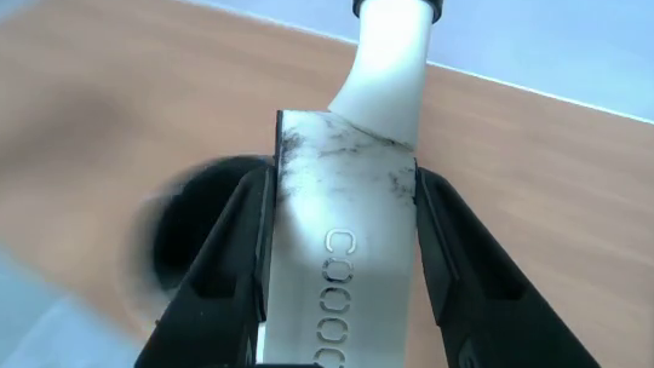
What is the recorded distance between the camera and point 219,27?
0.860 metres

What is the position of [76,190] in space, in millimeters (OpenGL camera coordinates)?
(-382, -10, -588)

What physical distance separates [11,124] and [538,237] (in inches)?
34.86

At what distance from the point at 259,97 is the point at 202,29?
28.4cm

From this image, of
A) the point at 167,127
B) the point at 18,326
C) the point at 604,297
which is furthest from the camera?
the point at 18,326

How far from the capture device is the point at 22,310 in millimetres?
1158

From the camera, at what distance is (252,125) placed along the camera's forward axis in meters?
0.659

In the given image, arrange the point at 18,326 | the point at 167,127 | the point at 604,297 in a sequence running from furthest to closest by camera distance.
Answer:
1. the point at 18,326
2. the point at 167,127
3. the point at 604,297

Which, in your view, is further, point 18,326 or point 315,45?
point 18,326

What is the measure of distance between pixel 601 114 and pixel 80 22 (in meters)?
1.087

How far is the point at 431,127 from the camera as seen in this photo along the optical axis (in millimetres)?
610

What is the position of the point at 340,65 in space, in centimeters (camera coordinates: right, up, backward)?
(2.5, 21.9, -73.7)

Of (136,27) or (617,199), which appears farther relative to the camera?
(136,27)

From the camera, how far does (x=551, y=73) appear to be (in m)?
0.586

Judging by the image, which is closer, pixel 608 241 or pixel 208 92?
pixel 608 241

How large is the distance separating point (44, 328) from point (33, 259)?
3.369 ft

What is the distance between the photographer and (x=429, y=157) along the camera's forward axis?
0.576m

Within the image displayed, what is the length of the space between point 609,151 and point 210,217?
1.871 feet

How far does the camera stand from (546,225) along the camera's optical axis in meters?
0.512

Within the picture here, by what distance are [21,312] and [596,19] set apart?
5.062ft

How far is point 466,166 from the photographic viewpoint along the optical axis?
57.1 centimetres

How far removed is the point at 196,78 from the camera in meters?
0.754

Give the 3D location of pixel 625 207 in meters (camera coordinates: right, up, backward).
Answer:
(0.389, -0.031, -0.524)
